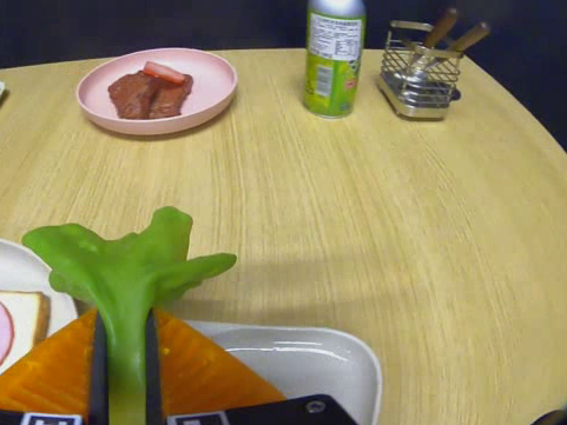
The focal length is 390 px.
The range from the camera to the leafy greens at pixel [129, 270] is 15.3 cm.
The real-world distance between the leafy greens at pixel [129, 270] and the point at [203, 61] is approximately 43.4 cm.
The estimated depth of the point at [203, 61] from the camera is 49.2 cm.
The point at [200, 406] and the point at [297, 163] differ in depth, and the closer of them is the point at [200, 406].
The straight-line distance between the point at [297, 163] and the point at [200, 406] is 30.7 cm.
The point at [268, 403] appears at a camera distance of 8.6 cm.
